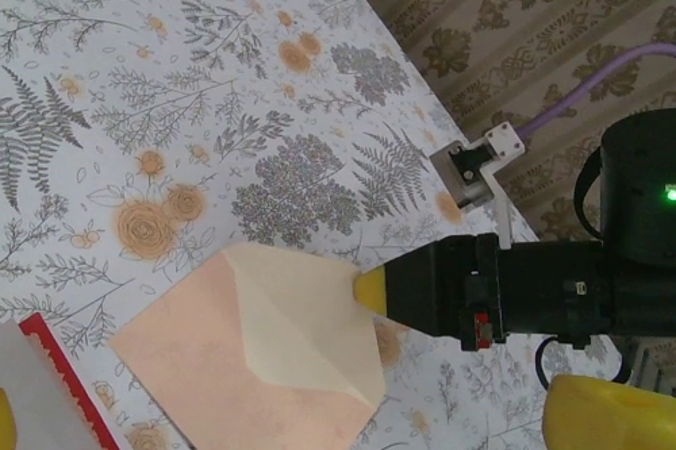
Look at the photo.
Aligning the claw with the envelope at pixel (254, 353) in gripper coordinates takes 0.4 in to the left and 6.8 in down.
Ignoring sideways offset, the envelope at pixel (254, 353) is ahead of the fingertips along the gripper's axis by 8.6 in.
